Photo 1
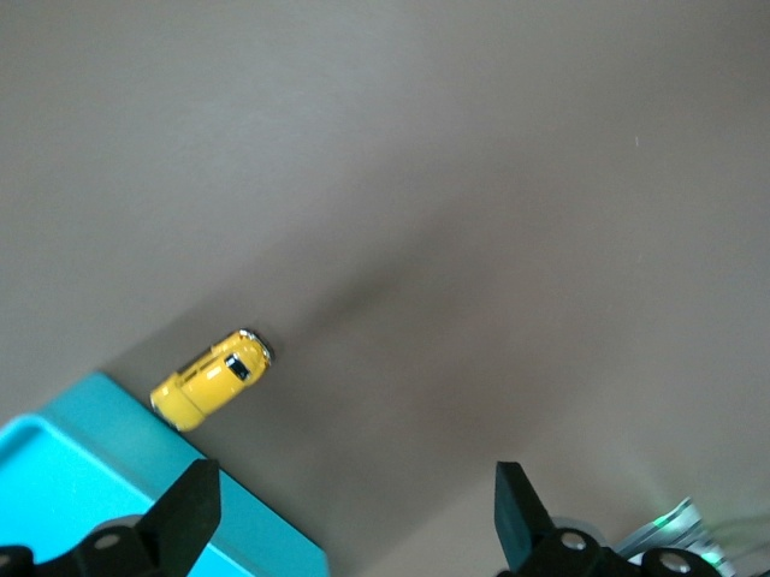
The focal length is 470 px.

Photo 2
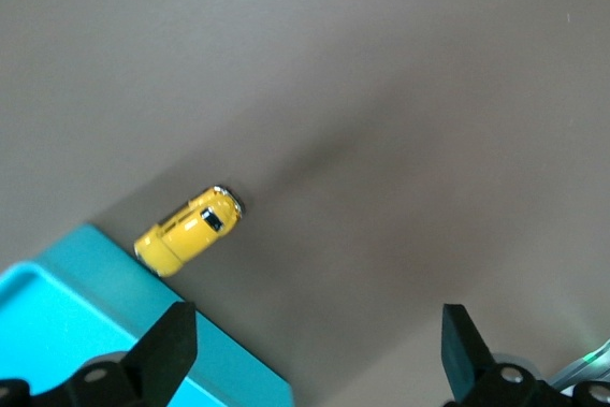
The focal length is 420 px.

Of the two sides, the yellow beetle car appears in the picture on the left.
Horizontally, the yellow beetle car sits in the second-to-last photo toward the left.
